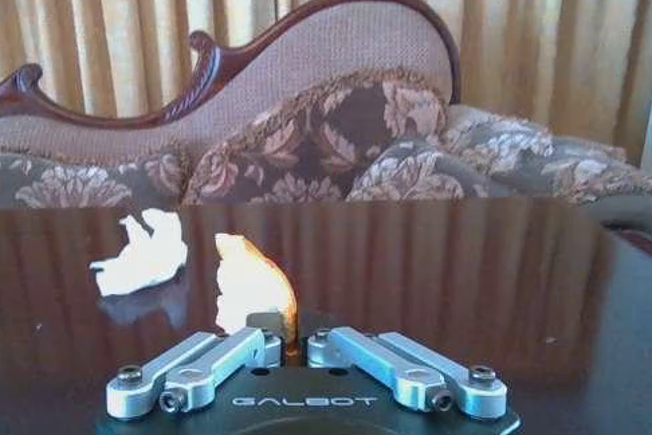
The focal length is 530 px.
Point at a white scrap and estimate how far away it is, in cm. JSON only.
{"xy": [142, 255], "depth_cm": 39.0}
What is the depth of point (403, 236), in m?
0.45
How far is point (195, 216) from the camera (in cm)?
50.9
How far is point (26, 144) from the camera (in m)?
1.61
